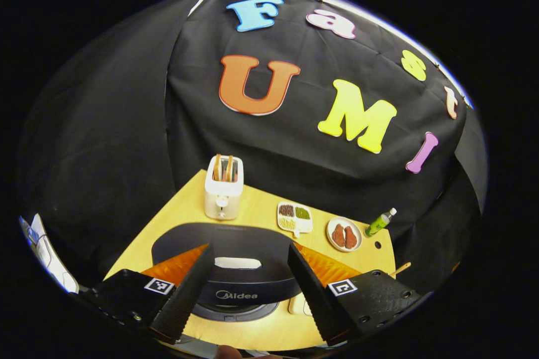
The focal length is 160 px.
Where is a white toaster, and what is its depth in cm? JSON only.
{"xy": [224, 190], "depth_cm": 43.7}
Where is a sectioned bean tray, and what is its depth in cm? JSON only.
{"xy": [292, 212], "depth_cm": 60.1}
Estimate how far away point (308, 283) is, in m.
0.087
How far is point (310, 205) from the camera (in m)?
0.791
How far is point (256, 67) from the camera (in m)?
0.479
